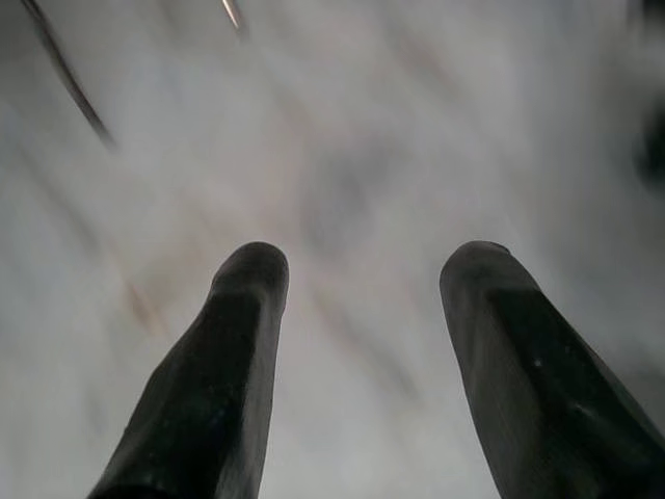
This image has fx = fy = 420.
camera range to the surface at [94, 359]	0.758 m
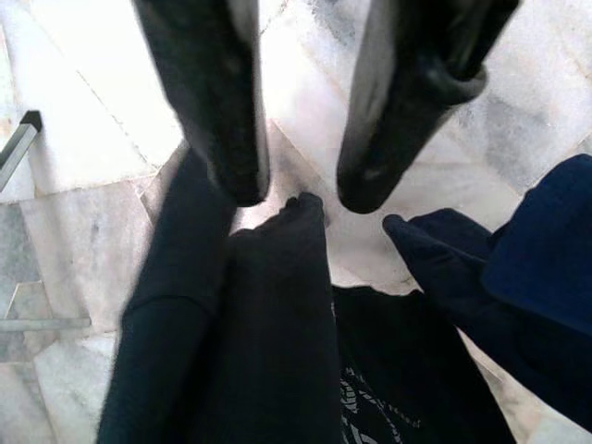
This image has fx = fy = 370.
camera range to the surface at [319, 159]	0.663 m
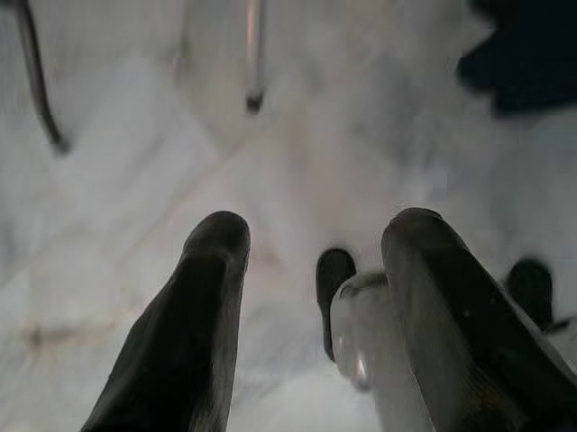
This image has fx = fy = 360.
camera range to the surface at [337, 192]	0.613 m
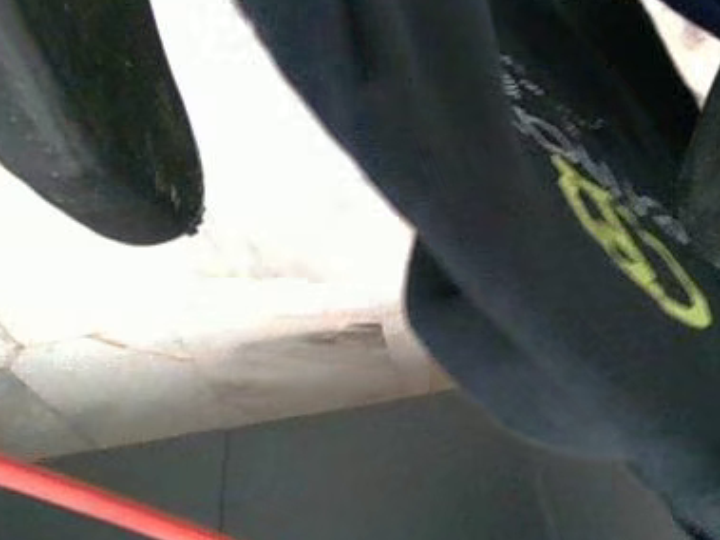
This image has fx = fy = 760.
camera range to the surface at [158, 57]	0.093 m
